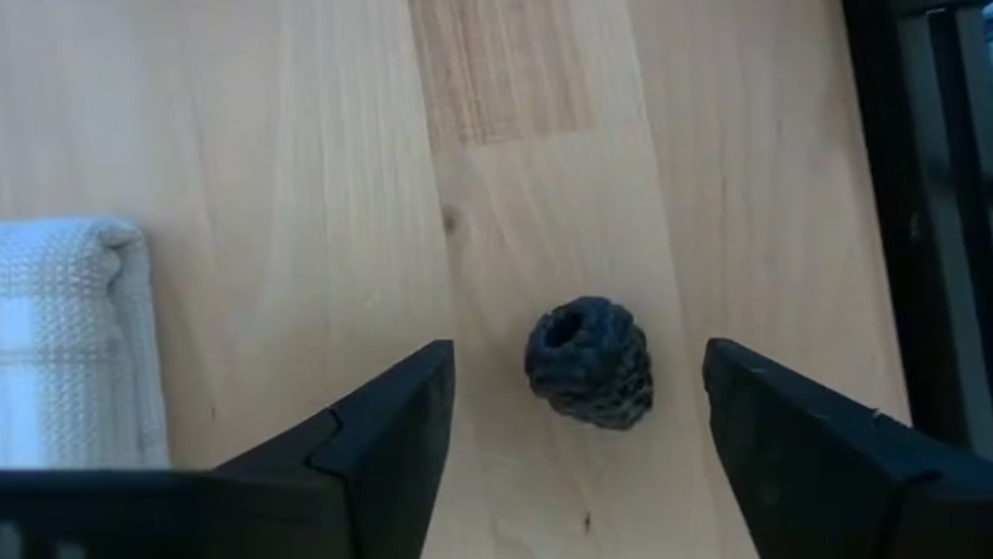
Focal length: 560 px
In the wrist cam view, is the dark berry at (590, 362) up or down from where the gripper points, and by how much?
up: 0.5 centimetres
Lateral offset, tool tip to the dark berry at (590, 362)?
right: 0.4 centimetres
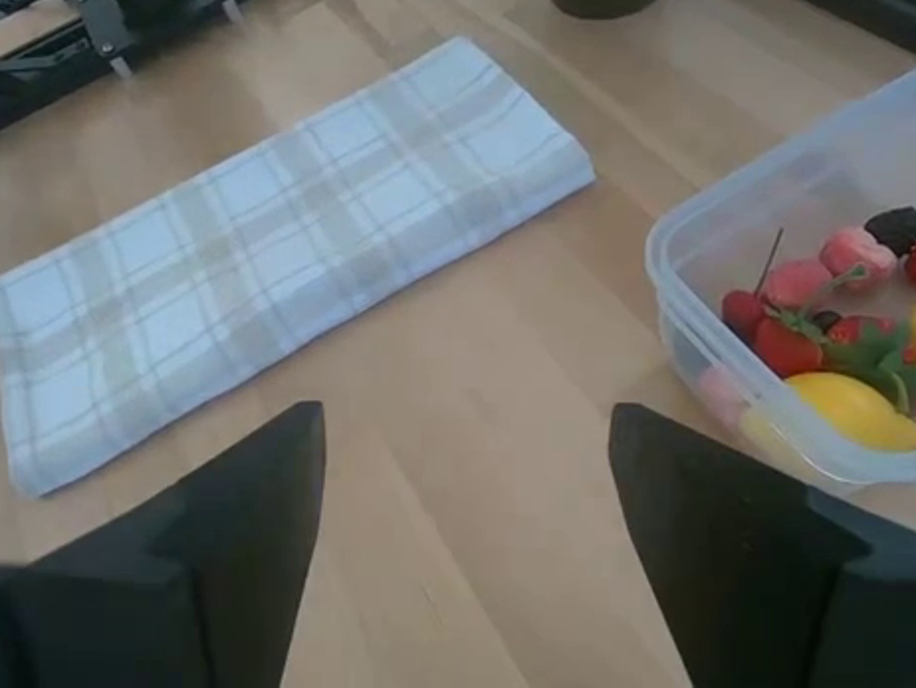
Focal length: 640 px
Lateral offset, tool tip to the long checked cloth at (284, 242)?
left: 9.2 centimetres
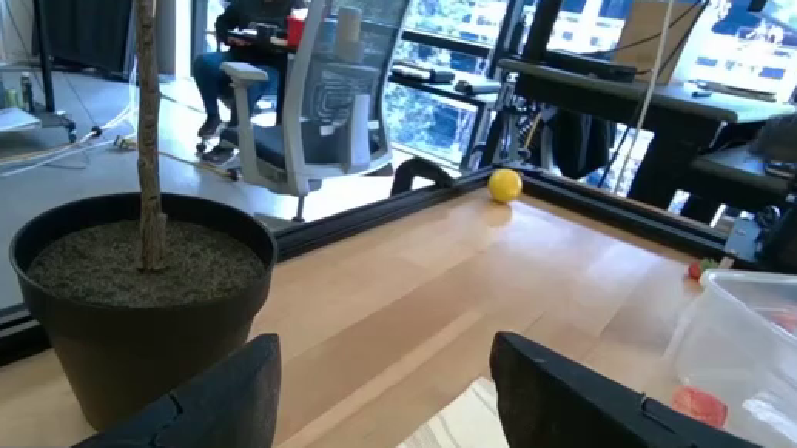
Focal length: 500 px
Lateral offset, tool tip to the tupperware at (759, 337)?
right: 25.8 centimetres
